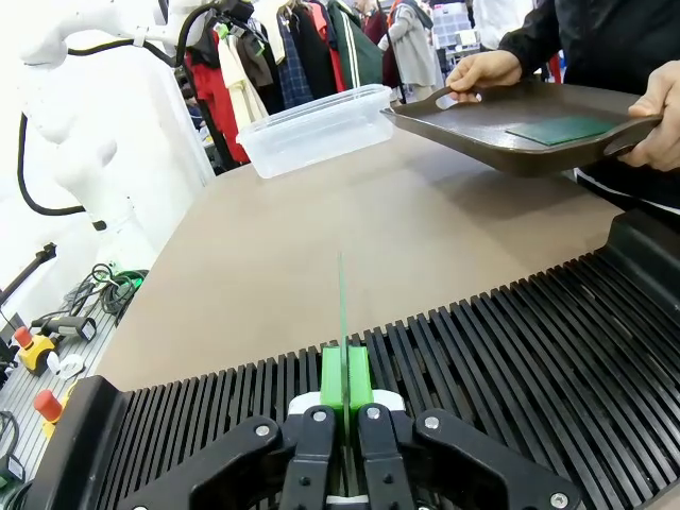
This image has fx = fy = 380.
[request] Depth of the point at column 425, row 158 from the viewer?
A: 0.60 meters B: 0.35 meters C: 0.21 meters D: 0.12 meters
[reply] A
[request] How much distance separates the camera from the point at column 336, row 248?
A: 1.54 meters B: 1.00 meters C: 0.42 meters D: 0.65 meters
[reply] C
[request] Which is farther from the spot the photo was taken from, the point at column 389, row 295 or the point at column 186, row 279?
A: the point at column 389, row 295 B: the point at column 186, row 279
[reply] B
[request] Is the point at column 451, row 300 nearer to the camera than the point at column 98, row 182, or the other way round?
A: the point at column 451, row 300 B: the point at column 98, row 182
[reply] A
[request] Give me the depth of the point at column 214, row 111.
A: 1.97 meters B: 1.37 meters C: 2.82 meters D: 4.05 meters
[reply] A
